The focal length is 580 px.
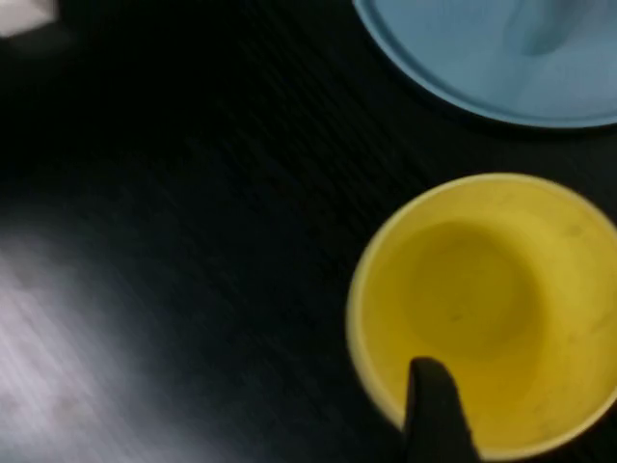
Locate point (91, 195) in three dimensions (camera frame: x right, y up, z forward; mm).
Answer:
(-107, 22, 298)

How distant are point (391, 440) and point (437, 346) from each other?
0.170 feet

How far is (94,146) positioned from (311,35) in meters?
0.12

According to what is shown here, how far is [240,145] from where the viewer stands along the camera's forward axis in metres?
0.29

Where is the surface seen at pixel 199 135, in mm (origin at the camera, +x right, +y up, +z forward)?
(-51, 52, 291)

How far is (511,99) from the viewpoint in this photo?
271 millimetres

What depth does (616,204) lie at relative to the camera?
10.25 inches

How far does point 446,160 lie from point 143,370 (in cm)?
18.1

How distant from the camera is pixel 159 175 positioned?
29.3cm

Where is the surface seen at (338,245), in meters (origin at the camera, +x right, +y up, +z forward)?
(0.018, -0.003, 0.276)

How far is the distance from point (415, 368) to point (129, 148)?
0.23 metres

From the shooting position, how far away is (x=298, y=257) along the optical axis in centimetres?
27.9

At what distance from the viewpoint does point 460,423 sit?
85 mm

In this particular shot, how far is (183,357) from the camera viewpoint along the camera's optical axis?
28.6 cm

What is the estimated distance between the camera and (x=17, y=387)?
29.5 cm

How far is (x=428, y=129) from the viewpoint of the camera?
0.904 feet

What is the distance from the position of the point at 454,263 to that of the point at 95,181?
7.13 inches

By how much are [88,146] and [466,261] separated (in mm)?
195
